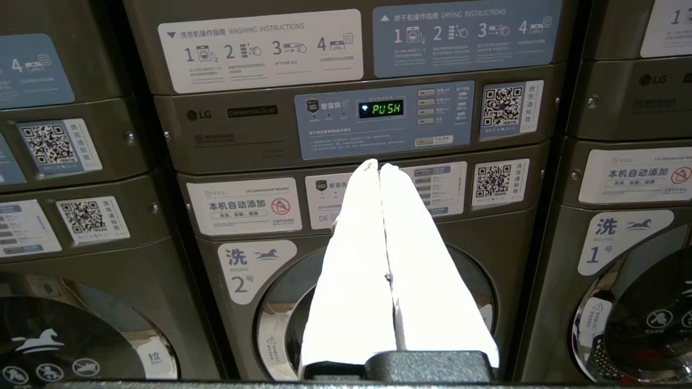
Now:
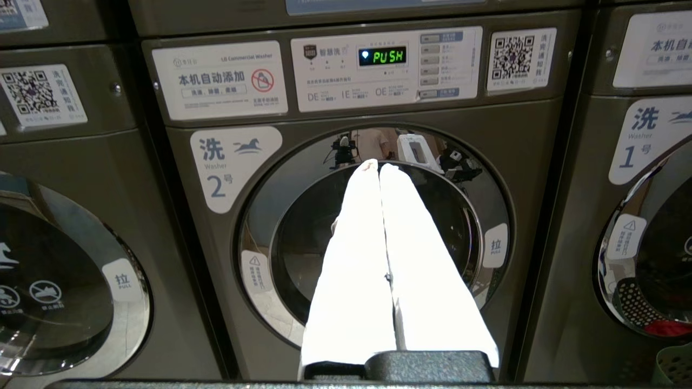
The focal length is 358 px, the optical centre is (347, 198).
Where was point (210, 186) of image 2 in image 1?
[234, 284]
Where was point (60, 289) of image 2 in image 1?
[99, 365]
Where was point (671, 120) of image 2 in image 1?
[628, 227]
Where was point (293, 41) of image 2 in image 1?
[307, 177]
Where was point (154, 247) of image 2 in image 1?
[183, 329]
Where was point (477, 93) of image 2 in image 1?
[463, 209]
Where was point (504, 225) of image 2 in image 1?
[489, 305]
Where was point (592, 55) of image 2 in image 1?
[561, 172]
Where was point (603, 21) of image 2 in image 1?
[569, 149]
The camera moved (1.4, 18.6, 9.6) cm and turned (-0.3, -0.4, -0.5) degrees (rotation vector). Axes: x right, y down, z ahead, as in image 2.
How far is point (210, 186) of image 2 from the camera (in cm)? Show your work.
In image 1: (234, 284)
Lens distortion: small
Without the rotation = (234, 284) rotated by (0.3, 0.4, 0.5) degrees = (236, 281)
Disparity in y = 281 − 186 = 95 px
Pixels from centre = 281 − 198 = 83 px
Depth = (focal length × move down − pixels from centre × move ahead) ÷ disparity = (358 × 18.6 − 83 × 9.6) ÷ 95 = (6658.8 − 796.8) ÷ 95 = 5862 ÷ 95 = 61.7 cm
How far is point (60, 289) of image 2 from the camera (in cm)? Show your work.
In image 1: (99, 365)
Lens distortion: small
Without the rotation = (99, 365) rotated by (0.3, 0.4, 0.5) degrees = (102, 360)
Disparity in y = 360 − 289 = 71 px
Pixels from centre = 360 − 198 = 162 px
Depth = (focal length × move down − pixels from centre × move ahead) ÷ disparity = (358 × 18.6 − 162 × 9.6) ÷ 71 = (6658.8 − 1555.2) ÷ 71 = 5103.6 ÷ 71 = 71.9 cm
